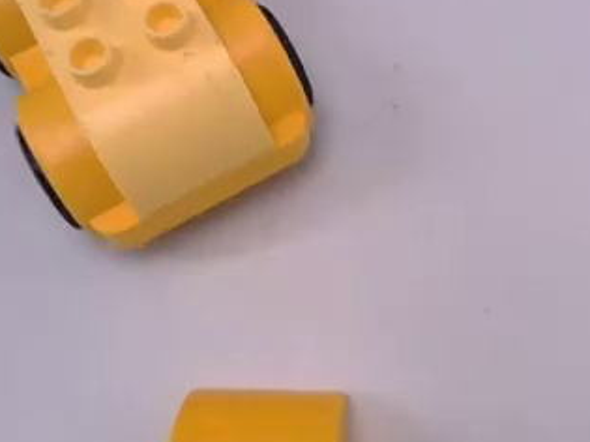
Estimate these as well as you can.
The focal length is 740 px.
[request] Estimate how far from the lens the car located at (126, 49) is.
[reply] 15.1 centimeters.
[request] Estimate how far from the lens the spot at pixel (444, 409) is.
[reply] 15.2 centimeters.
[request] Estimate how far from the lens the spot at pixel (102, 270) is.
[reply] 17.6 centimeters.
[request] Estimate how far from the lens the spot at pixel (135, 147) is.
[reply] 14.7 centimeters.
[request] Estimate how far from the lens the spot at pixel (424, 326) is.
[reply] 15.9 centimeters.
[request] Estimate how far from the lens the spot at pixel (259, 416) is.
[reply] 13.9 centimeters.
